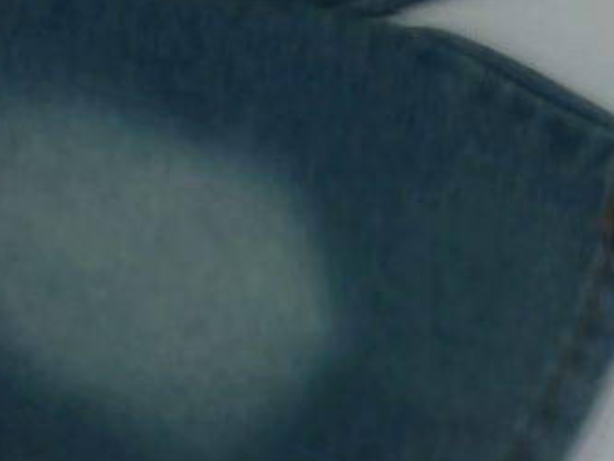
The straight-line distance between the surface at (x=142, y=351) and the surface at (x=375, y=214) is 8.9 centimeters.
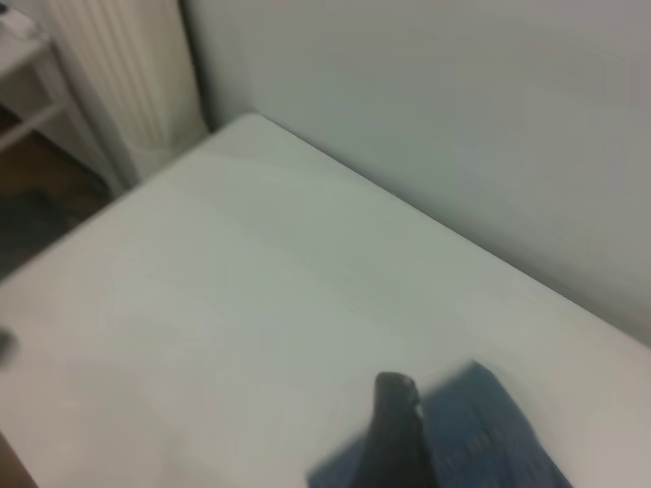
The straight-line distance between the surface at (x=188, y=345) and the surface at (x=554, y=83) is 53.8 centimeters.
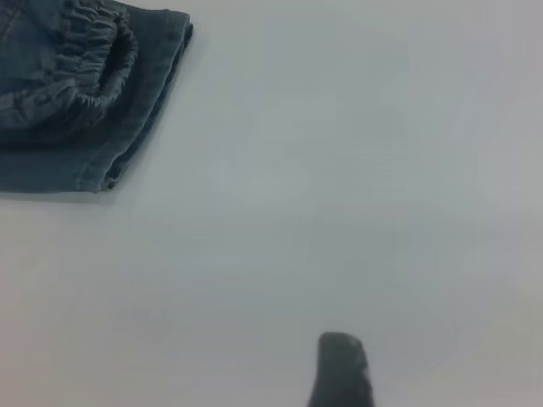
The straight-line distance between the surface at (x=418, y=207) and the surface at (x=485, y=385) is 12.6 centimeters.
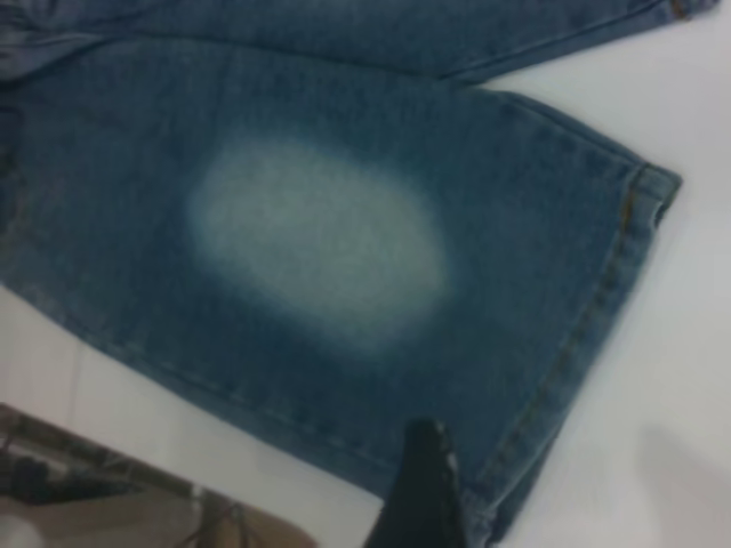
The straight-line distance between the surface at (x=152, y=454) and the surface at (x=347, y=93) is 23.8 centimeters.
